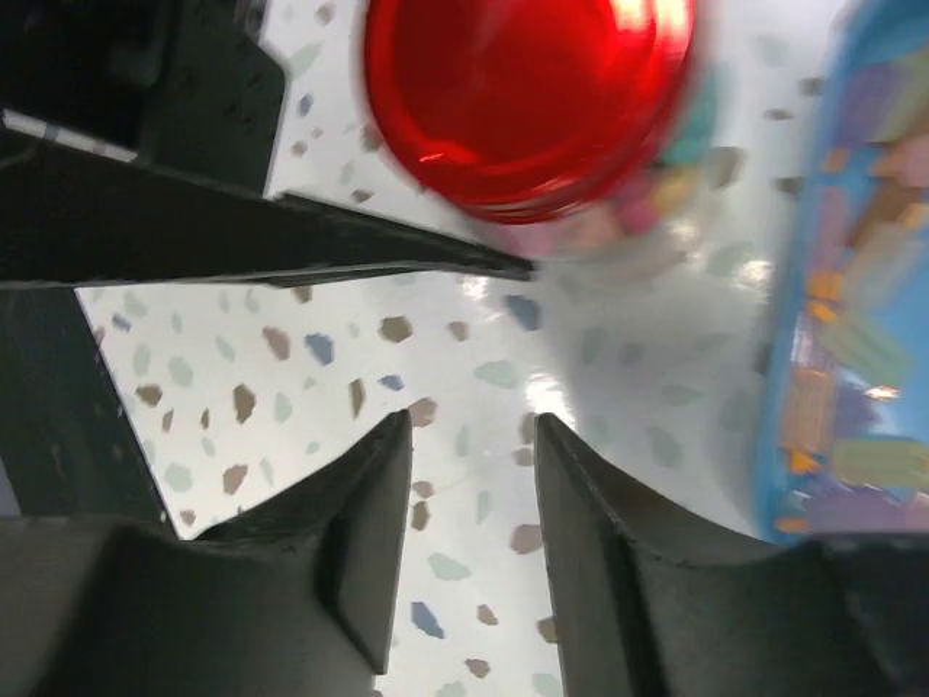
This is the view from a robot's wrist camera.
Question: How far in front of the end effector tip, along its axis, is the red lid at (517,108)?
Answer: 0.014 m

